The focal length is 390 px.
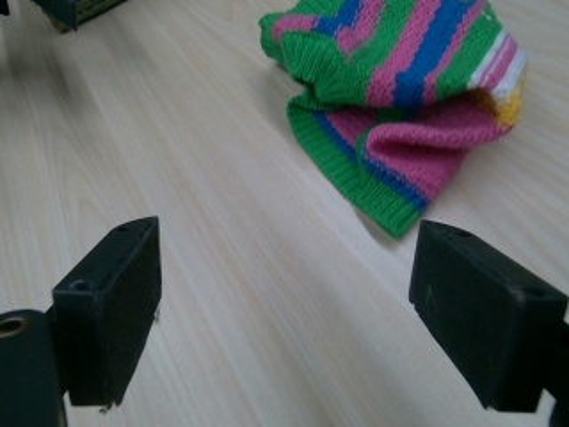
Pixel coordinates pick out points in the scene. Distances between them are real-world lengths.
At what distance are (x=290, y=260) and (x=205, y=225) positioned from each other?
0.056 meters

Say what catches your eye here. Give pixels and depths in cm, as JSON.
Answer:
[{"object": "hat", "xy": [406, 80], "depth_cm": 20.1}]

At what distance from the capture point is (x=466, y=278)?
3.28 inches

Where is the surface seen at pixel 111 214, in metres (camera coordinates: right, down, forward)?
(-0.111, 0.001, 0.238)

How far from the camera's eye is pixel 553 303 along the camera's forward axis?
0.068 metres

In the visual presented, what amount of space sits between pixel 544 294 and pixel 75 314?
0.079 metres

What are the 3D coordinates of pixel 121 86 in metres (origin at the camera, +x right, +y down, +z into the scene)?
(-0.131, -0.103, 0.300)

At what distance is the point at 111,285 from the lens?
6.5 centimetres

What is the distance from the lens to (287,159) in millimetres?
238

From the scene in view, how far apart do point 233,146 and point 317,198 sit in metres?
0.068

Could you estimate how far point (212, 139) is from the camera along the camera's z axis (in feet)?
0.839

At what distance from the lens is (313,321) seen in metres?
0.188

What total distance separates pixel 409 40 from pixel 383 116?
0.141ft

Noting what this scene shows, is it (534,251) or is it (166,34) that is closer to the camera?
(534,251)

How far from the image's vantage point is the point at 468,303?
0.083 metres

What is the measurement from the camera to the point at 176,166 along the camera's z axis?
24.9 cm

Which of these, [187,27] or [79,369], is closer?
[79,369]

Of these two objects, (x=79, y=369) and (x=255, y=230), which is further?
(x=255, y=230)
